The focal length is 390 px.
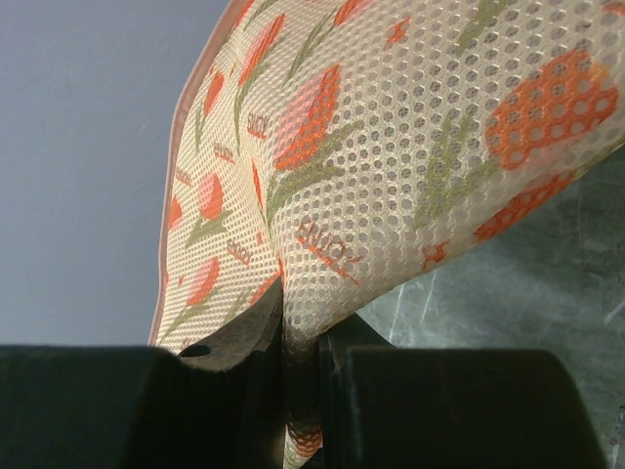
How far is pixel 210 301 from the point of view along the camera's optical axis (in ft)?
0.620

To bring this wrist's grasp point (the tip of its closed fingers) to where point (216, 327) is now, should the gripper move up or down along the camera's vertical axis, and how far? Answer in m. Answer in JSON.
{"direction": "down", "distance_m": 0.025}

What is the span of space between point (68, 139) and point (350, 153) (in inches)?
22.26

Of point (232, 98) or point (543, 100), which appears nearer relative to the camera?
point (543, 100)

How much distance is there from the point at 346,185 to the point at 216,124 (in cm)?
11.1

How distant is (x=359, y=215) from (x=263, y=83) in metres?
0.068

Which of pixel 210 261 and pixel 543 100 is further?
pixel 210 261

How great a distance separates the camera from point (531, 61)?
0.069 m

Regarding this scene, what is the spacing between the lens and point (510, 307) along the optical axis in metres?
0.224

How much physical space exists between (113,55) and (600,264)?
0.594 metres

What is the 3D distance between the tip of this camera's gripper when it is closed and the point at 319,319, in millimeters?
58

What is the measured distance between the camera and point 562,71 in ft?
0.216

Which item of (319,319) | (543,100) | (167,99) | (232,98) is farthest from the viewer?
(167,99)

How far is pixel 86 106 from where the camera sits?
51.9cm

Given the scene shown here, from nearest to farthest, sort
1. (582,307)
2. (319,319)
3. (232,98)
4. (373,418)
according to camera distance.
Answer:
(373,418), (319,319), (232,98), (582,307)

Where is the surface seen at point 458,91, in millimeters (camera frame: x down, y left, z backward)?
(-28, -28, -76)

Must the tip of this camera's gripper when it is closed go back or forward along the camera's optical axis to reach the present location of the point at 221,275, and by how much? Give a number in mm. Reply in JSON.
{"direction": "forward", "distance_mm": 41}

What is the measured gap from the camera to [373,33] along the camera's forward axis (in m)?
0.093

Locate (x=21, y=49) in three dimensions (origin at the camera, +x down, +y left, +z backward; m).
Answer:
(-0.230, 0.374, -0.476)

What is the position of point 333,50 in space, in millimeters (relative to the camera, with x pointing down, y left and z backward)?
(-49, -4, -102)

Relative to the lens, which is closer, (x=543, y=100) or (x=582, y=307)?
(x=543, y=100)

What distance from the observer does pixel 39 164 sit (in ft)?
1.678

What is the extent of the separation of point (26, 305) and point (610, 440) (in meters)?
0.663

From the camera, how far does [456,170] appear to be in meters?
0.075

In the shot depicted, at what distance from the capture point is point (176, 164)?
21.6 centimetres

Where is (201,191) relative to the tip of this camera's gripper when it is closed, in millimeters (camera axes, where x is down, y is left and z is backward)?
(-40, 57, -52)

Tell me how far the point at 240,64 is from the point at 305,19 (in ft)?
0.127
